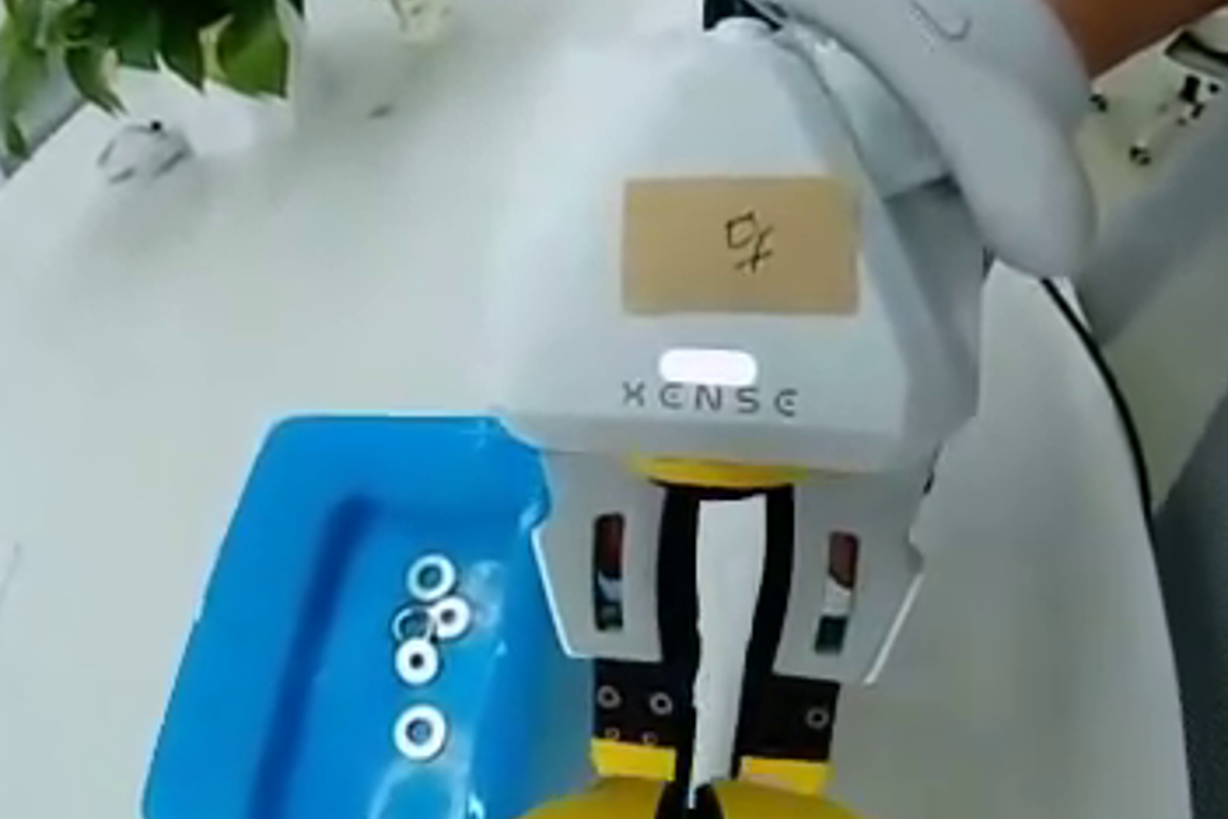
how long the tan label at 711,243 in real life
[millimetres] ~25 millimetres.
